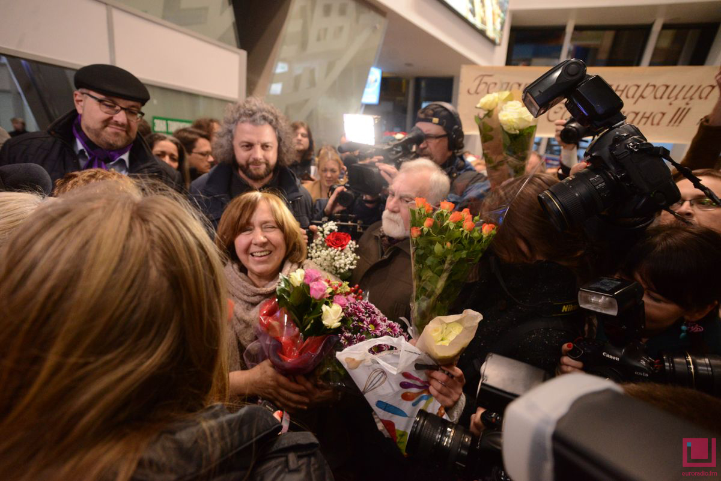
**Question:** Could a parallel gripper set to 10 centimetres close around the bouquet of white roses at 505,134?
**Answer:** no

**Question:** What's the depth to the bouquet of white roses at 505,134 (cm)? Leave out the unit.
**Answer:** 147.6

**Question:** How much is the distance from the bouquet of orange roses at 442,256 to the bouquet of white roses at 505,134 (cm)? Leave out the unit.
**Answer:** 66.1

